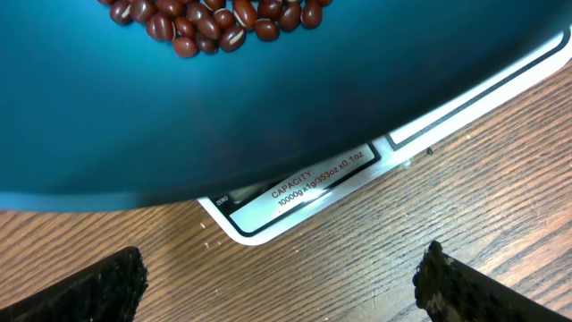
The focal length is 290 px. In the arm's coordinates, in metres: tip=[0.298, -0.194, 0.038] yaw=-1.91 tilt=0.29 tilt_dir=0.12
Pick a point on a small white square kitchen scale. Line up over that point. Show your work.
Small white square kitchen scale: pixel (261, 209)
Going straight down, the gripper lands at: (294, 226)
Offset right in the picture ≈ -0.014 m
Offset up in the picture ≈ 0.007 m
Picture right, in the arm's axes = (cos(yaw), sin(yaw)) = (cos(-1.91), sin(-1.91)) = (-0.333, -0.943)
Picture up, in the arm's axes = (-sin(yaw), cos(yaw)) = (0.943, -0.333)
Move = offset right × picture right + offset up × picture up = -0.014 × (-0.333, -0.943) + 0.007 × (0.943, -0.333) = (0.011, 0.011) m
Target = tip + move = (0.298, -0.194) + (0.011, 0.011) = (0.309, -0.183) m
Length of the move = √(0.011² + 0.011²) = 0.016 m
Lined up already (within 0.02 m)? 0.016 < 0.02, so yes
